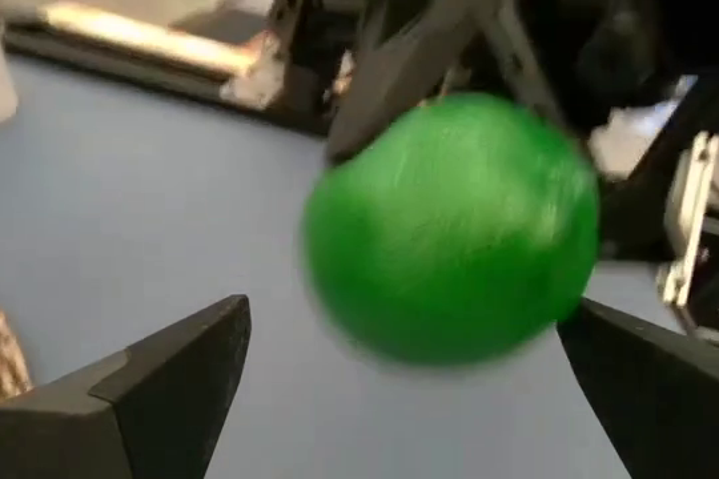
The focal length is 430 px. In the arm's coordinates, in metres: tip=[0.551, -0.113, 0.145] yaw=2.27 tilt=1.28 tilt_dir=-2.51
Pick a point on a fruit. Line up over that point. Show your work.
Fruit: at (454, 228)
Spot straight below the gripper: (400, 318)
Offset right in the picture ≈ 0.000 m
Offset up in the picture ≈ -0.009 m (measured parallel to the ground, though from here the point appears above the landing spot)
Picture right, in the arm's axes = (cos(yaw), sin(yaw)) = (cos(2.27), sin(2.27)) = (-0.644, 0.765)
Picture up, in the arm's axes = (-sin(yaw), cos(yaw)) = (-0.765, -0.644)
Move = offset right × picture right + offset up × picture up = 0.000 × (-0.644, 0.765) + (-0.009) × (-0.765, -0.644) = (0.007, 0.006) m
Goal = tip + move = (0.551, -0.113) + (0.007, 0.006) = (0.558, -0.107) m
Length of the move = √(0.007² + 0.006²) = 0.009 m
Lined up to begin with (within 0.02 m)? 0.009 < 0.02, so yes
